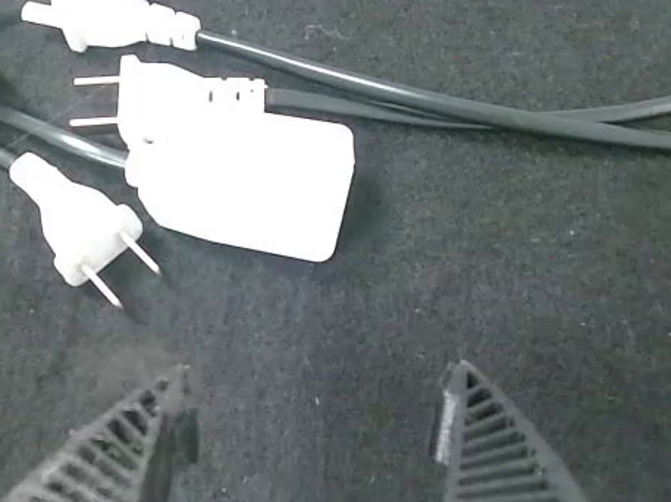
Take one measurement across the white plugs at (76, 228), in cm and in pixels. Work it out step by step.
Physical size ~ 2.3 cm
Opposite edges: (47, 243), (125, 204)
Apparent size = sqrt((125 - 47)**2 + (243 - 204)**2) = 87 px
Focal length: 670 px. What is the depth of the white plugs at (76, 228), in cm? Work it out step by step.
Depth = focal length * physical size / apparent size = 670 * 2.3 / 87 = 17.7 cm
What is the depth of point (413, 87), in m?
0.183
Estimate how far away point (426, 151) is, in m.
0.178
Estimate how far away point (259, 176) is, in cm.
16.2
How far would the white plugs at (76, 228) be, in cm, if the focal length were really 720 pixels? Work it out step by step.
Depth = focal length * physical size / apparent size = 720 * 2.3 / 87 = 19.0 cm
